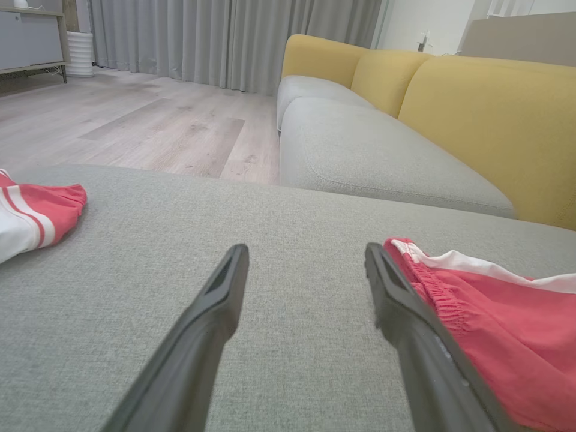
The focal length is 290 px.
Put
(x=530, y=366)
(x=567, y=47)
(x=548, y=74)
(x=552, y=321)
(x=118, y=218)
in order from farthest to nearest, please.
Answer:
(x=567, y=47), (x=548, y=74), (x=118, y=218), (x=552, y=321), (x=530, y=366)

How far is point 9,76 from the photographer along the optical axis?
231.6 cm

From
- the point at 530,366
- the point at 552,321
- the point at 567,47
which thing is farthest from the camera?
the point at 567,47

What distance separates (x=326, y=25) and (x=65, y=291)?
150.46 inches

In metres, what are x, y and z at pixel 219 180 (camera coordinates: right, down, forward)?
(-0.104, -0.054, 0.464)

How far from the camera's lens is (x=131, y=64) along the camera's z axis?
3447 mm

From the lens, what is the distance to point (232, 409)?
6.64 inches

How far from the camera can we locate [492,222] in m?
0.460

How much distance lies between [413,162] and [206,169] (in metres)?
0.966

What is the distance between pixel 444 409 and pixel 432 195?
2.197 ft

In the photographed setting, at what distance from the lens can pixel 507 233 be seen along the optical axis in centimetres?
42.6

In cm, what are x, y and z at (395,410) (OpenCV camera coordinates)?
(7.0, 12.6, 17.8)

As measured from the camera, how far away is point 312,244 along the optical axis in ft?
1.026

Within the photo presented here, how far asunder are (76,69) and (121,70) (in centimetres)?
86.1

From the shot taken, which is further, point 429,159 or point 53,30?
point 53,30

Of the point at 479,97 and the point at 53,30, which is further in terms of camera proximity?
the point at 53,30

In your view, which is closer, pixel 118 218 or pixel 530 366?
pixel 530 366

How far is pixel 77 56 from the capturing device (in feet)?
8.627

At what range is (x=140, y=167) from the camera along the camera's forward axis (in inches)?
52.28

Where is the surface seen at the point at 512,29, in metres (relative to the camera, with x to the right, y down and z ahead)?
(0.997, -0.834, 1.235)

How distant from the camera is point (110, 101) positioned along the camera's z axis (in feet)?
7.151

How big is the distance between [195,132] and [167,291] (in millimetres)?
1787

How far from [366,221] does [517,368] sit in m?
0.233
